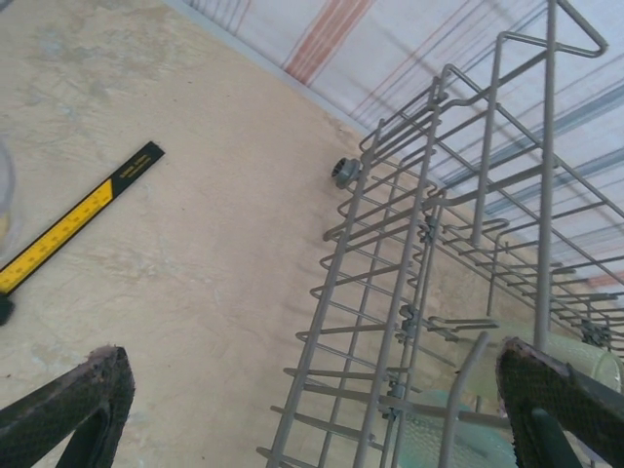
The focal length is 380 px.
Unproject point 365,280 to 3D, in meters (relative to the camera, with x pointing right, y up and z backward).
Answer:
(0.060, -0.052, -0.404)

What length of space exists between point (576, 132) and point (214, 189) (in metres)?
0.403

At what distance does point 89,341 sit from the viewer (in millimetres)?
274

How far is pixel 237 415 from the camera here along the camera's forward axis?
30.8 centimetres

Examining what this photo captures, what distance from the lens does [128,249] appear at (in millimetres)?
305

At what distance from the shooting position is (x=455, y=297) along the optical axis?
46.8 cm

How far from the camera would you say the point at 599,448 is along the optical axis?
63mm

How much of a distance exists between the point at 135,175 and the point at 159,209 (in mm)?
34

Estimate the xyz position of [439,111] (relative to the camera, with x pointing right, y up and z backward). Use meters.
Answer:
(0.098, 0.089, -0.282)

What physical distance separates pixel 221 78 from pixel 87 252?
221 mm

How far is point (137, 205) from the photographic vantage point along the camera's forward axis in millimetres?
319

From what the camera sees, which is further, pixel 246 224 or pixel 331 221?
pixel 331 221

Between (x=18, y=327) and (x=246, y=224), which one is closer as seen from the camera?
(x=18, y=327)

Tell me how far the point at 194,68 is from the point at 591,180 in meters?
0.494

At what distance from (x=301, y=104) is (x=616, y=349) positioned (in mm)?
549

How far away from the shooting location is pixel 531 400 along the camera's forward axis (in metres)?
0.079

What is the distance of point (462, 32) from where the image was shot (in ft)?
1.207

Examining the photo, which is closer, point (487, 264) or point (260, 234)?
point (260, 234)

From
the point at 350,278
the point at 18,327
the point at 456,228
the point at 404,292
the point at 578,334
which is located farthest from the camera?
the point at 578,334

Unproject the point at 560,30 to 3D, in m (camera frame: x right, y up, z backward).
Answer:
(0.230, 0.183, -0.342)

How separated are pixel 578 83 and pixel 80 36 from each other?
478mm

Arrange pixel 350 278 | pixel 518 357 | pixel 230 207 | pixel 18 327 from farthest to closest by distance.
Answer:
pixel 350 278 → pixel 230 207 → pixel 18 327 → pixel 518 357

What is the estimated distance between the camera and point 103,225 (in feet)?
0.987
